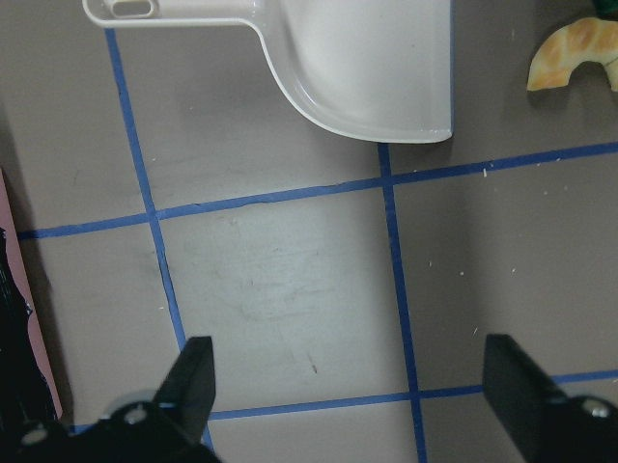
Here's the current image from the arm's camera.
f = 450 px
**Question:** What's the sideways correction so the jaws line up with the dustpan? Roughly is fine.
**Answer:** About 0.02 m to the right.

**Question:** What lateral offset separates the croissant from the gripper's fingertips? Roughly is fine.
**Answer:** 0.21 m to the right, more or less.

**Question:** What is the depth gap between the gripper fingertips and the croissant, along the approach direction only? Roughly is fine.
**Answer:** Around 0.25 m forward.

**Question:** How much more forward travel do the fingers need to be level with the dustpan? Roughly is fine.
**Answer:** Estimated 0.29 m.

